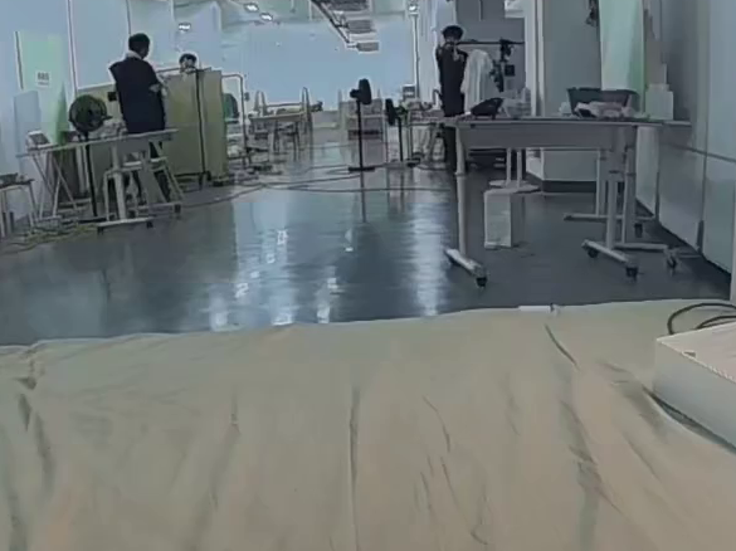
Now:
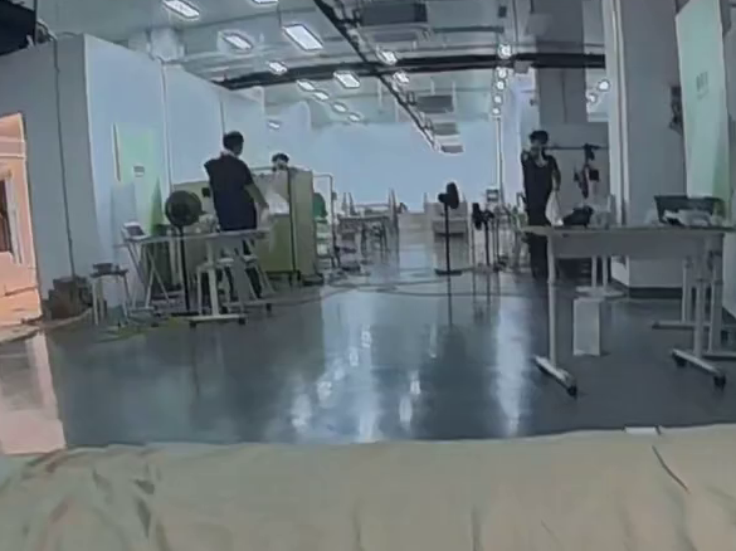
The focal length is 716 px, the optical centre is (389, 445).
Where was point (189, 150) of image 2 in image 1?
[94, 54]
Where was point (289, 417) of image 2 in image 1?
[204, 316]
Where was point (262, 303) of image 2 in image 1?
[171, 205]
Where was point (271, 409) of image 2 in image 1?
[182, 309]
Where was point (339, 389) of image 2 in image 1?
[254, 287]
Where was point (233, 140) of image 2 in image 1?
[139, 42]
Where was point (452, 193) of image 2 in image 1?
[364, 89]
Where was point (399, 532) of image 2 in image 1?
[277, 411]
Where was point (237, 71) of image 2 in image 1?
out of view
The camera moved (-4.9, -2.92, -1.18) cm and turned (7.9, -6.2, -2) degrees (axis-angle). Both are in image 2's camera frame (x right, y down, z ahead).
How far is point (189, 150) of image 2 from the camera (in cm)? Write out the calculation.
In image 1: (94, 54)
Lens distortion: too large to triangulate
Depth ≈ 702.3 cm
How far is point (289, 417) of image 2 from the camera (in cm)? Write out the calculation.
In image 1: (204, 316)
Lens distortion: small
With the camera's turn undone = (204, 316) rotated by (-7.9, 6.2, 2) degrees = (290, 413)
Parallax in y = 413 − 417 = -4 px, too small to triangulate
Depth ≈ 314.9 cm
